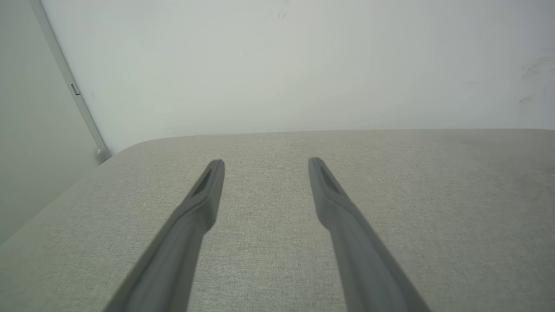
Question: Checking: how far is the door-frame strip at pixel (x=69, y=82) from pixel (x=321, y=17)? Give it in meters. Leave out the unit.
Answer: 0.819

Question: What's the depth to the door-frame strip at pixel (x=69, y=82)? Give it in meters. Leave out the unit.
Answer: 0.660

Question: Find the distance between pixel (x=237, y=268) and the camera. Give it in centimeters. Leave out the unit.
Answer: 21.2

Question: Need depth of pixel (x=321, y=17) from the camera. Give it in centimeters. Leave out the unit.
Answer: 54.7

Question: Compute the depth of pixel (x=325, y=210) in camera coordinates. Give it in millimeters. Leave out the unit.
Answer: 80

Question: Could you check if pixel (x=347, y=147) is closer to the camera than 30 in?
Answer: yep

